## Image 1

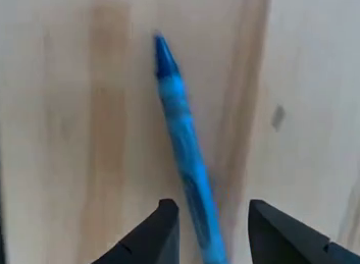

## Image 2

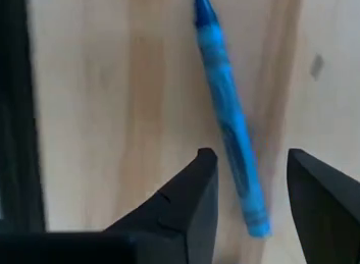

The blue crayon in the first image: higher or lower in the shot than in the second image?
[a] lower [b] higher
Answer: a
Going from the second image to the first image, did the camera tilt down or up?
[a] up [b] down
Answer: a
